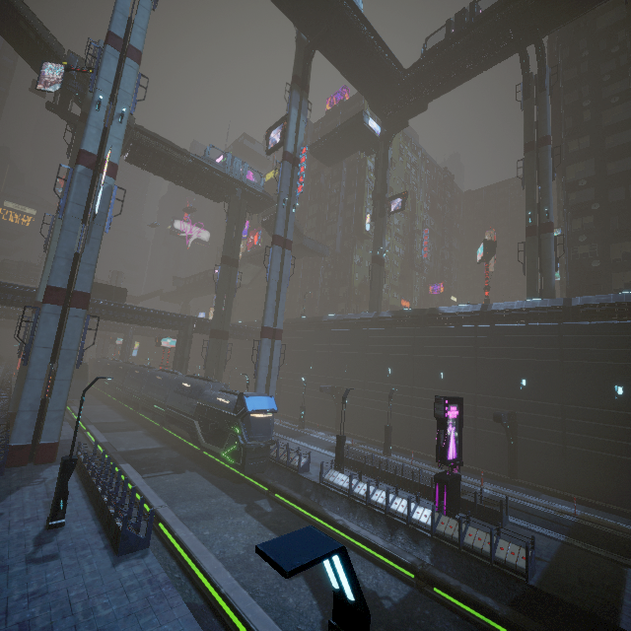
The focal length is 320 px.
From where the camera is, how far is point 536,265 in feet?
96.5

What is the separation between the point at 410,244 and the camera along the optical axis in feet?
225

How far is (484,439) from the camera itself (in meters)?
26.1

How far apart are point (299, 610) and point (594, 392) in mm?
23372

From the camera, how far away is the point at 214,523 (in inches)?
613

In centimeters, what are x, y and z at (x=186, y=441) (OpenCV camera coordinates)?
(-1183, 1156, 2902)

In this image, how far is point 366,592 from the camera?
11.7 metres

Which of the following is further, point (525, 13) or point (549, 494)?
point (525, 13)

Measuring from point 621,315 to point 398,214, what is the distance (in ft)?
173

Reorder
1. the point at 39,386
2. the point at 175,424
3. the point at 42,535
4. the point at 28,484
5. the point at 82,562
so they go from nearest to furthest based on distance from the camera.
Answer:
the point at 82,562 → the point at 42,535 → the point at 28,484 → the point at 39,386 → the point at 175,424

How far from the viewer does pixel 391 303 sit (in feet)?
219

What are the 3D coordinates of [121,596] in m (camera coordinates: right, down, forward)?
(-5.49, 7.98, 8.95)

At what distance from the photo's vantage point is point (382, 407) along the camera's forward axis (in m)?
33.6

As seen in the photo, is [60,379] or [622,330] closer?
[60,379]

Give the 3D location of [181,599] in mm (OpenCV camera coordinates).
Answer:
(-3831, 8156, 9047)

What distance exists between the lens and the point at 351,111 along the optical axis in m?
63.8

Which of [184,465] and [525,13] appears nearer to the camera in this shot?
[184,465]

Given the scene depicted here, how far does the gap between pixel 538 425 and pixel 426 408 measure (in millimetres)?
8963

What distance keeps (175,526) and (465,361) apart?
81.7 feet

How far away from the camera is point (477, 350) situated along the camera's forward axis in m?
27.7

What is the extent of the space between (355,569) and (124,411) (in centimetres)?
3906

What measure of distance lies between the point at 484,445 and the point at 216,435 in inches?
849

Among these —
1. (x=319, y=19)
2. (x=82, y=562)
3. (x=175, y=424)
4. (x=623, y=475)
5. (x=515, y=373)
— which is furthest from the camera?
(x=319, y=19)
